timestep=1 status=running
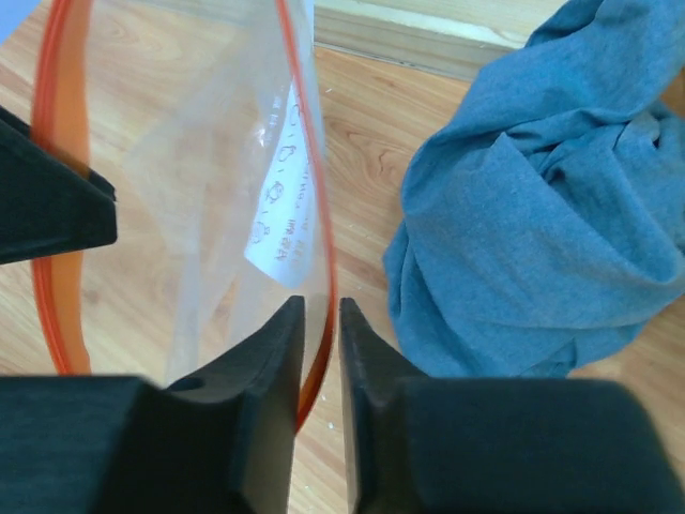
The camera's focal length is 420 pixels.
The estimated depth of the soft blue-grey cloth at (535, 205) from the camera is 21 centimeters.
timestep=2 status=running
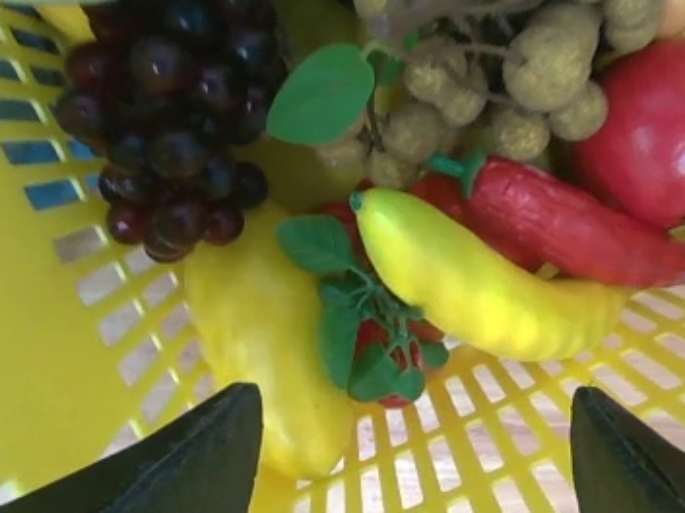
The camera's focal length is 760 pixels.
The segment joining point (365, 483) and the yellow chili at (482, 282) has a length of 10 centimeters.
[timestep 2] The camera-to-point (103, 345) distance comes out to 25 centimeters.
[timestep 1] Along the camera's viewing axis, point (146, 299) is 38 centimeters out.
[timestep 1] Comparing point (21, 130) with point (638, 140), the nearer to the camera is point (21, 130).
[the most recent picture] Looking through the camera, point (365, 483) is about 29 centimeters away.
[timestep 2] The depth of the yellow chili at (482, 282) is 25 centimeters.
